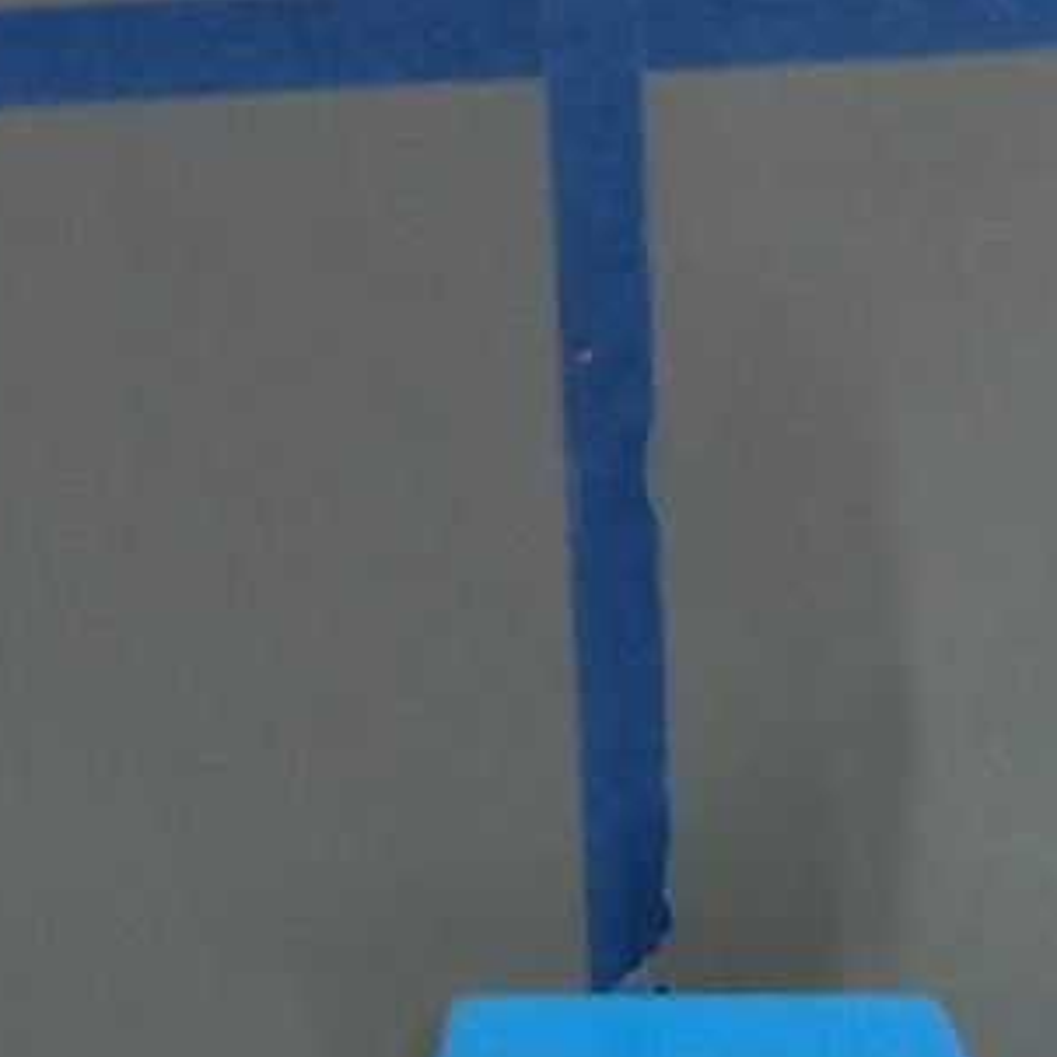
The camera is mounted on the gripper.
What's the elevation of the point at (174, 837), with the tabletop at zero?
It's 0.0 in up.
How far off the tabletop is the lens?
It's 6.9 in up.
